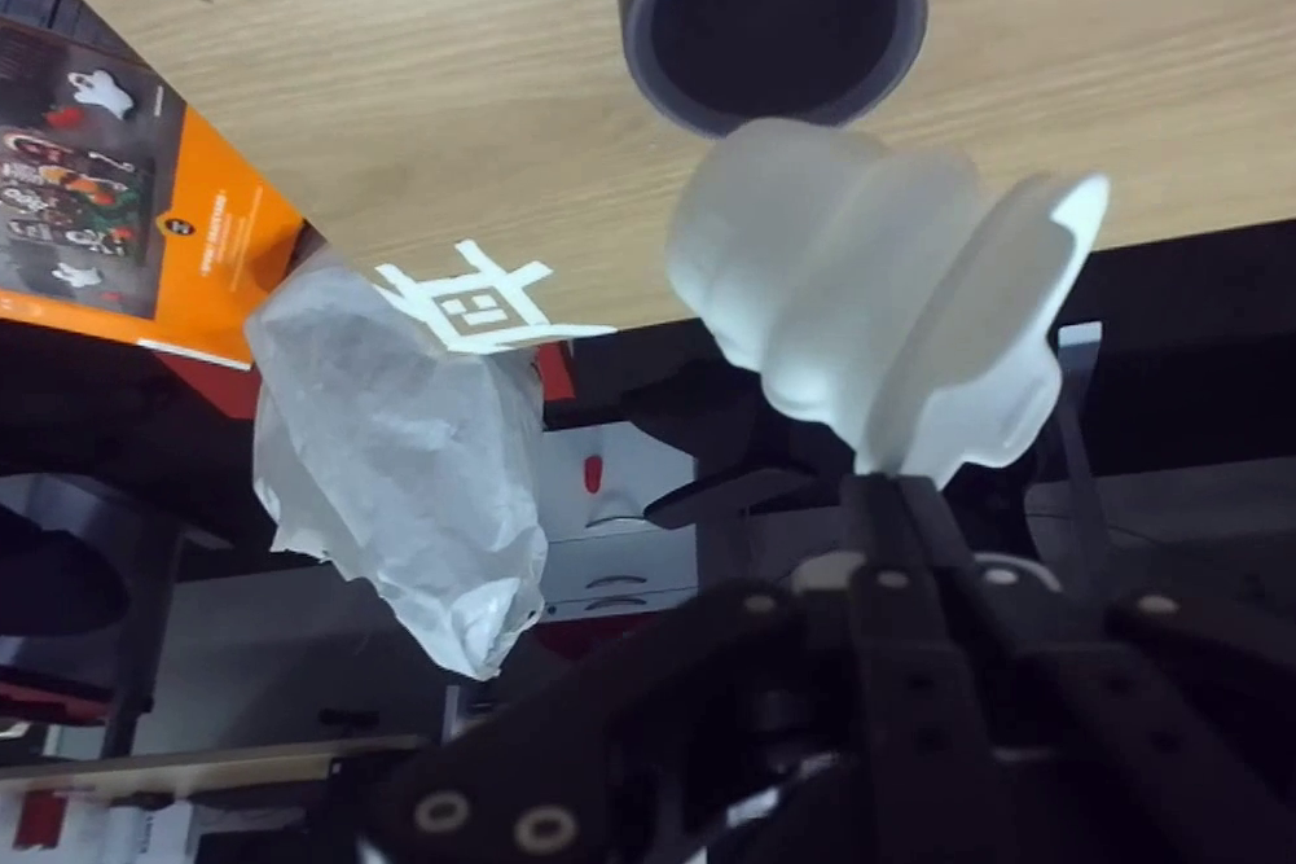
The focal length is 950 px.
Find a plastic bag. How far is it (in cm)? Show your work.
Location: (395, 422)
Edges: (251, 347), (546, 552)
Apparent size = √((546 − 251)² + (552 − 347)²) = 359 px
True size ≈ 26.6 cm
Depth = focal length × true size ÷ apparent size = 950 × 26.6 ÷ 359 = 70.4 cm
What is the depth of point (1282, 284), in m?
2.113
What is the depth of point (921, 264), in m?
0.161
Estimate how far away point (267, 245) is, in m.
0.698
